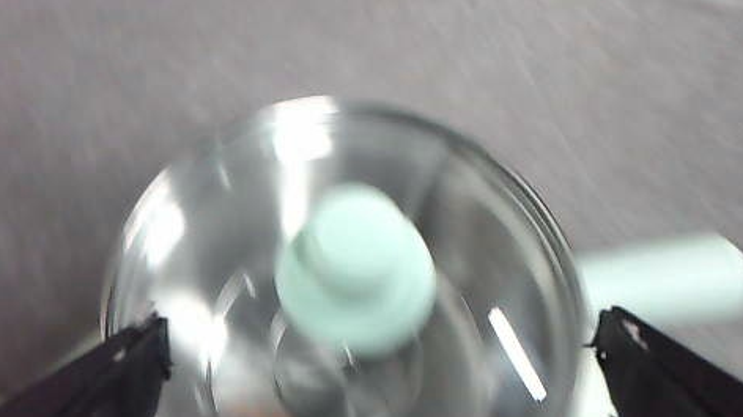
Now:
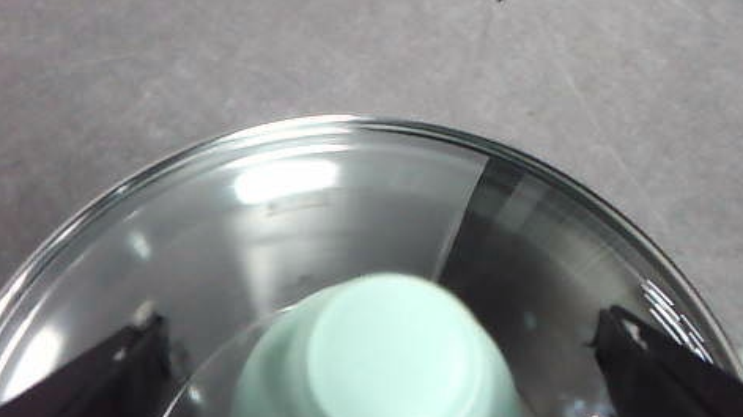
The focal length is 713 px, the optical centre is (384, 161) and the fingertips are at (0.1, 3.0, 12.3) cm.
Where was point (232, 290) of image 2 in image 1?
[270, 217]
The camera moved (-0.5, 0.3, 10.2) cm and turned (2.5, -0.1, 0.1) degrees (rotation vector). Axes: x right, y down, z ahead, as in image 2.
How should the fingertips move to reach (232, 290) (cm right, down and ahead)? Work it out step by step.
Match in image 1: (270, 217)
Lens distortion: small
Without the rotation = (270, 217) rotated by (-2.5, 0.1, -0.1) degrees = (271, 249)
Disparity in y = 249 - 290 = -41 px
Pixels from centre = 249 - 161 = 88 px
Depth = (focal length * move down - pixels from centre * move ahead) / disparity = (713 * 0.3 - 88 * 10.2) / (-41) = (213.9 - 897.6) / (-41) = -683.7 / (-41) = 16.7 cm
Right of the camera = (x - centre x) * depth / focal length = (232 - 384) * 16.7 / 713 = -3.6 cm
Down from the camera = (y - centre y) * depth / focal length = (290 - 161) * 16.7 / 713 = 3.0 cm
From the fingertips = (right, down, depth) - fingertips = (-3.6, 3.0, 16.7) - (0.1, 3.0, 12.3) = (-3.7, 0.0, 4.4) cm
Between the fingers? no
